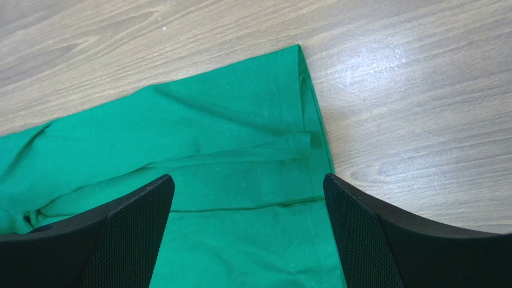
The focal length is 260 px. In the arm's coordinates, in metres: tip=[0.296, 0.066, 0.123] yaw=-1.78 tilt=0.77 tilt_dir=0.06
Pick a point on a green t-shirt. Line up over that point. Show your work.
Green t-shirt: at (241, 120)
Spot straight below the gripper: (281, 152)
Gap right in the picture: about -0.041 m
Gap up in the picture: about 0.032 m
Picture right, in the arm's axes = (cos(yaw), sin(yaw)) = (cos(-1.78), sin(-1.78)) = (-0.208, -0.978)
Picture up, in the arm's axes = (-sin(yaw), cos(yaw)) = (0.978, -0.208)
Move = gap right * picture right + gap up * picture up = -0.041 * (-0.208, -0.978) + 0.032 * (0.978, -0.208) = (0.040, 0.033) m
Target = tip + move = (0.296, 0.066) + (0.040, 0.033) = (0.336, 0.099) m
Length of the move = sqrt(0.040^2 + 0.033^2) = 0.052 m
Lined up before the move (within 0.02 m)? 0.052 >= 0.02, so no
